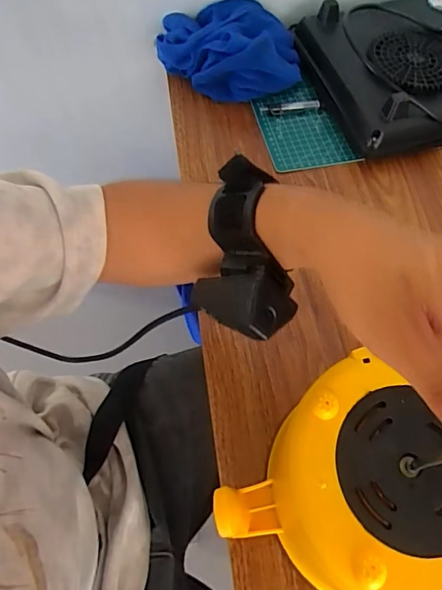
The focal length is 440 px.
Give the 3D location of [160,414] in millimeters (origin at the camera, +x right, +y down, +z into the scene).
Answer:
(-71, 144, 561)

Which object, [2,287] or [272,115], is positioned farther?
[272,115]

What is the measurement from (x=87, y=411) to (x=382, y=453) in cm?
35.3

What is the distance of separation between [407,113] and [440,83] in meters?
0.082

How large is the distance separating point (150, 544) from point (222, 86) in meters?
0.553

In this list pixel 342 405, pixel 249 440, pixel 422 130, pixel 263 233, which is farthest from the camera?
pixel 422 130

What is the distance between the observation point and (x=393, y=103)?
495mm

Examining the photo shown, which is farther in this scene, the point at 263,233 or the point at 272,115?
the point at 272,115

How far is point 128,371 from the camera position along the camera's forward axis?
61.3cm

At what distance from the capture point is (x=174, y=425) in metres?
0.570

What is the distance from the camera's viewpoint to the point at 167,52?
24.41 inches

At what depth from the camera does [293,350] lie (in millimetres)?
439

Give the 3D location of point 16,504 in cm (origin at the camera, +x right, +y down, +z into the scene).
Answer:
(-14.1, 14.5, 33.8)

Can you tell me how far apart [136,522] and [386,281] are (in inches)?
16.28

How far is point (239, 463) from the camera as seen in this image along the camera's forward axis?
387 millimetres

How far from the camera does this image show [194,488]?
1.888 ft

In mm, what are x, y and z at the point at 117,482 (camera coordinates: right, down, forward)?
(-107, 198, 501)

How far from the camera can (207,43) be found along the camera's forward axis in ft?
1.910

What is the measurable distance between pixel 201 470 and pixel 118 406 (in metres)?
0.136

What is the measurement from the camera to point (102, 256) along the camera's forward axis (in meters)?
0.335

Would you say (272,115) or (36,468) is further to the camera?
(272,115)

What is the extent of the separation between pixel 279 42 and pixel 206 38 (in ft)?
0.327

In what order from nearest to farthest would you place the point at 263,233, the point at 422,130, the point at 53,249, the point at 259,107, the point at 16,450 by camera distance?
1. the point at 263,233
2. the point at 53,249
3. the point at 16,450
4. the point at 422,130
5. the point at 259,107
